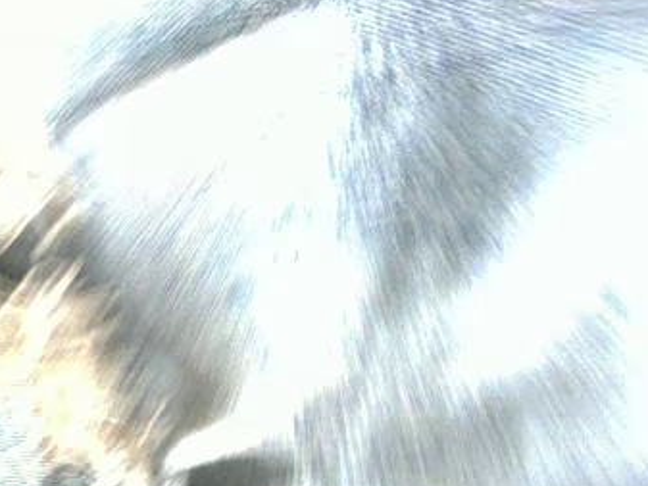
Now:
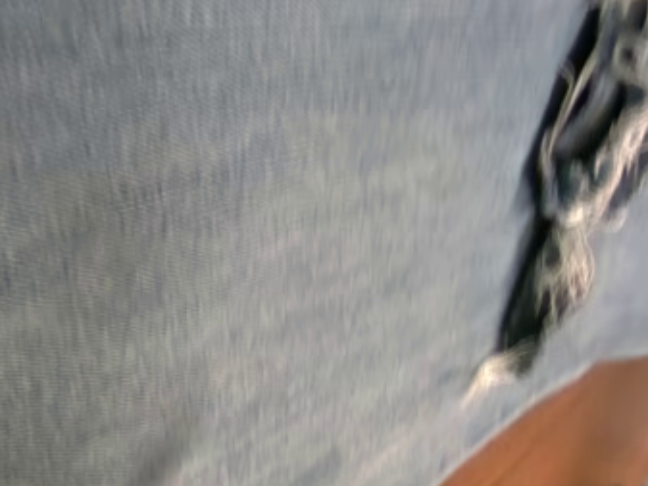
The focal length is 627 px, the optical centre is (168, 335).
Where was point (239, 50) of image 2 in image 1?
out of view
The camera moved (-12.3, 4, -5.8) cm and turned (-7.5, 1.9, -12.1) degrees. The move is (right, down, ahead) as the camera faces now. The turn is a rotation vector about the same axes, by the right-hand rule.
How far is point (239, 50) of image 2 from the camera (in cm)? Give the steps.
Same point in image 1: out of view, so can't triangulate
Estimated depth ≈ 10.1 cm
